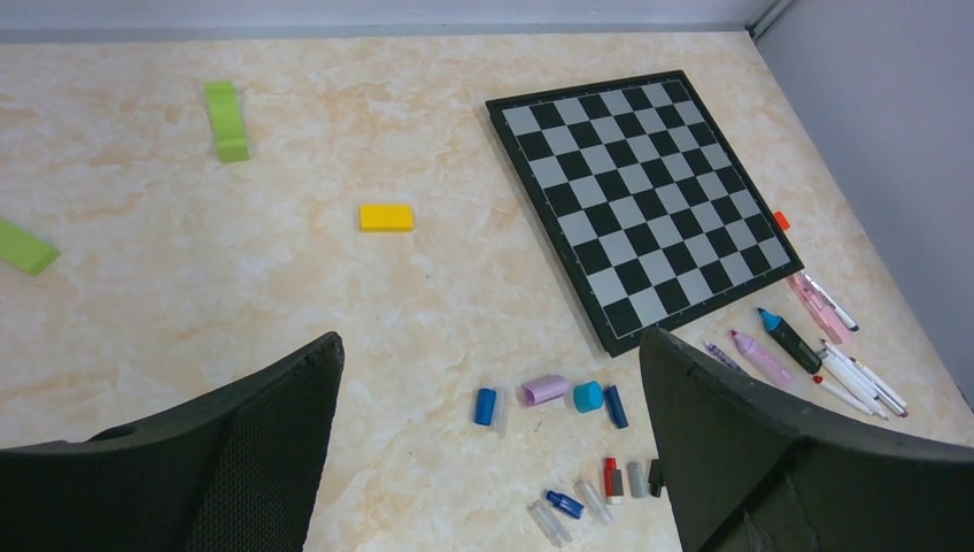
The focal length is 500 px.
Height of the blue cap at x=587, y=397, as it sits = 29 millimetres.
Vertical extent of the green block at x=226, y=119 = 23 millimetres.
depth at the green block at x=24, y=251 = 387 millimetres.
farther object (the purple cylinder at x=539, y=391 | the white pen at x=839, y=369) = The white pen.
